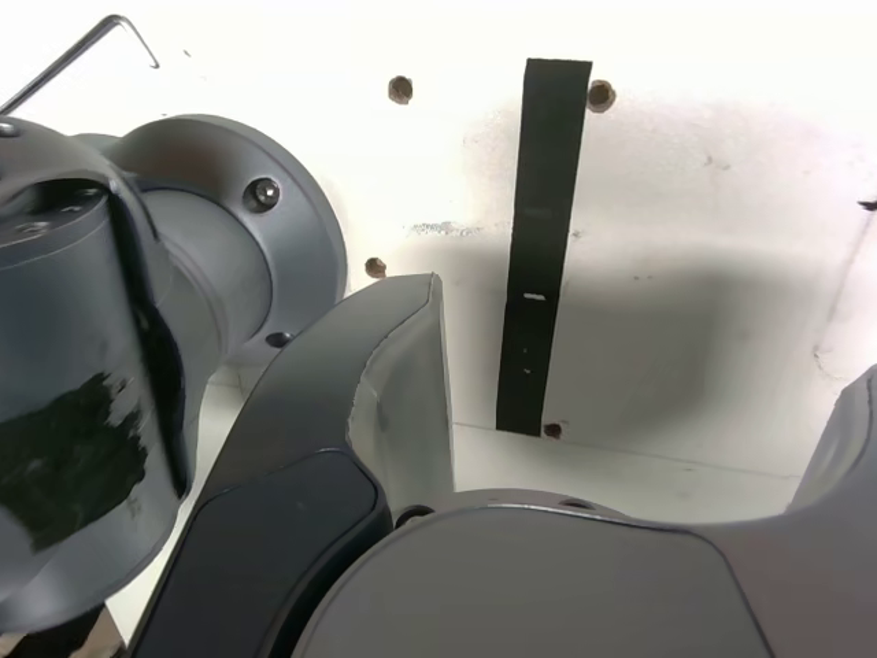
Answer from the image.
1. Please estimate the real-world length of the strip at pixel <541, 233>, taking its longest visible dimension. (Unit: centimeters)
14.9 centimeters, roughly.
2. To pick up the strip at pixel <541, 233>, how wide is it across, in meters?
I'd put it at 0.020 meters.
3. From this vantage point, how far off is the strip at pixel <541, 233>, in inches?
Estimated at 7.5 inches.
